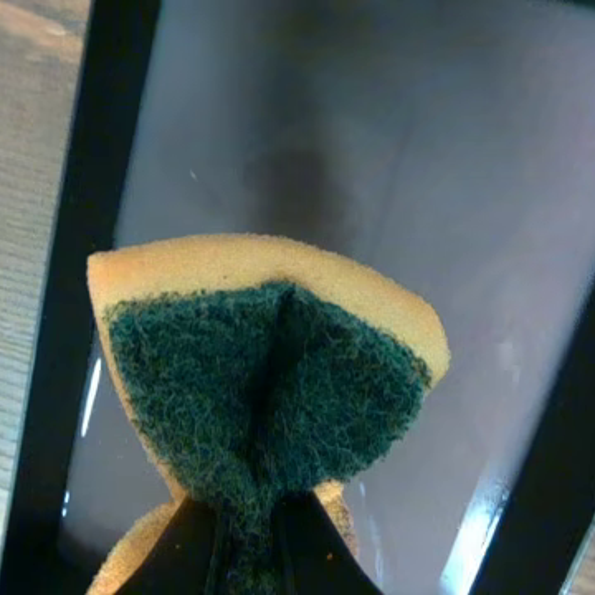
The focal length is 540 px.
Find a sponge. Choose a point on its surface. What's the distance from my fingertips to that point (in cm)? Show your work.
Where the fingertips would meet: at (246, 488), depth ≈ 9.5 cm
Sponge: at (278, 354), depth ≈ 8.3 cm
Ahead = object depth − fingertip depth = 8.3 − 9.5 = -1.2 cm
Right of the fingertips ≈ 0.5 cm
Down from the fingertips ≈ -2.5 cm
Total distance = √(ahead² + right² + down²) = √((-1.2)² + 0.5² + (-2.5)²) = 2.8 cm
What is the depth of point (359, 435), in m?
0.081
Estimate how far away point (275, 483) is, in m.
0.079
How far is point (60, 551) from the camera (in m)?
0.224
